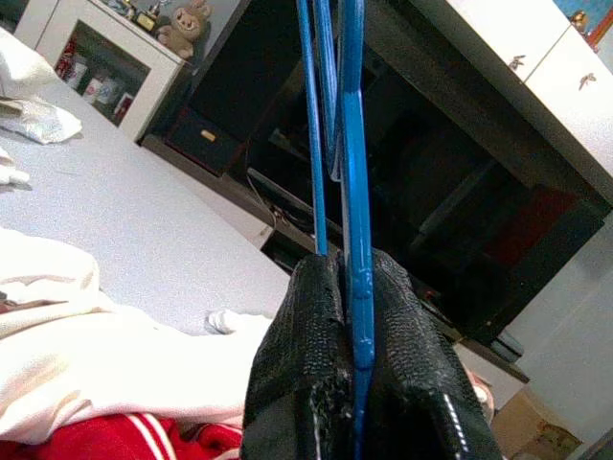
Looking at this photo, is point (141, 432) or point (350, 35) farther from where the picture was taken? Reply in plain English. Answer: That's point (141, 432).
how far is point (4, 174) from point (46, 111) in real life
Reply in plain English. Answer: ~8.2 inches
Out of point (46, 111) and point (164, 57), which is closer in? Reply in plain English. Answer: The nearer one is point (46, 111).
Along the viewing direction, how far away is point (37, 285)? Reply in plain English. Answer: I'd say 11.6 inches.
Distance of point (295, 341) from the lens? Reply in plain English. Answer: Approximately 2.5 inches.
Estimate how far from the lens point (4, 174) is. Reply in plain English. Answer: The depth is 15.5 inches.
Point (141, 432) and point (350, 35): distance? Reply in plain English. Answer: They're about 7.6 inches apart.
